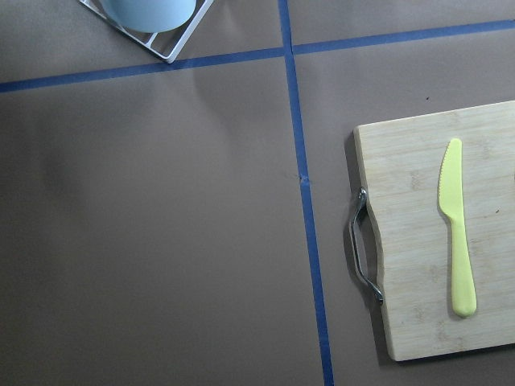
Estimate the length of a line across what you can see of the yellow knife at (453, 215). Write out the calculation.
Actual span: about 17.0 cm
Endpoints: (447, 144), (463, 316)
Span in the image = sqrt((463 - 447)^2 + (316 - 144)^2) = 173 px
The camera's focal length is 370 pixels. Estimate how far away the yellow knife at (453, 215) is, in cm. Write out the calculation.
Distance = focal length * actual span / span in the image = 370 * 17.0 / 173 = 36.4 cm
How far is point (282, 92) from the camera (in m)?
0.390
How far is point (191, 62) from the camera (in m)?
0.391
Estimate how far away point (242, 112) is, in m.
0.390
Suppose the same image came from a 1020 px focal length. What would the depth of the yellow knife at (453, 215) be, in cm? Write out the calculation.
Distance = focal length * actual span / span in the image = 1020 * 17.0 / 173 = 100.2 cm
